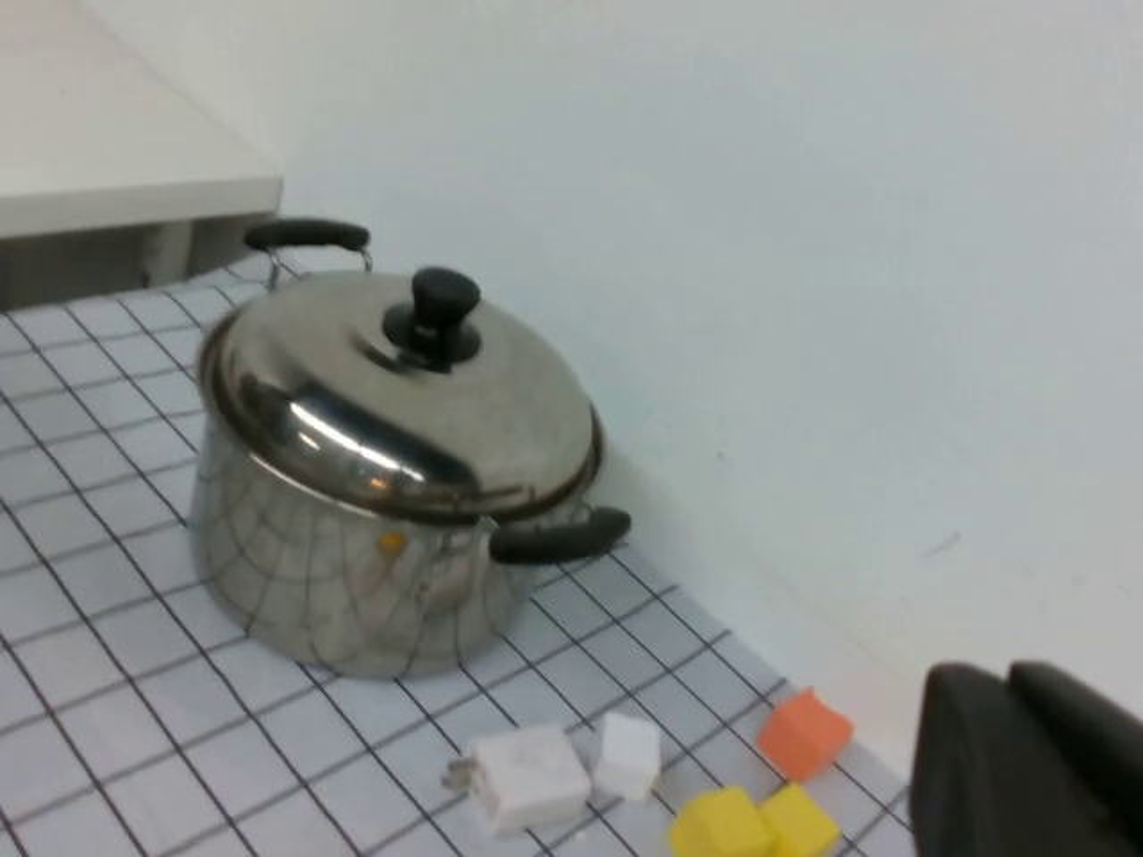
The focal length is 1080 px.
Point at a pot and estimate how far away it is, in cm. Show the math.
Location: (340, 572)
Opposite edges: (200, 386), (577, 558)
Apparent size = √((577 − 200)² + (558 − 386)²) = 414 px
True size ≈ 21.4 cm
Distance from the camera = focal length × true size / apparent size = 1080 × 21.4 / 414 = 55.8 cm
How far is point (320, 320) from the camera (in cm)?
59.2
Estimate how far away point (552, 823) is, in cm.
55.1
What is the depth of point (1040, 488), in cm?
56.3
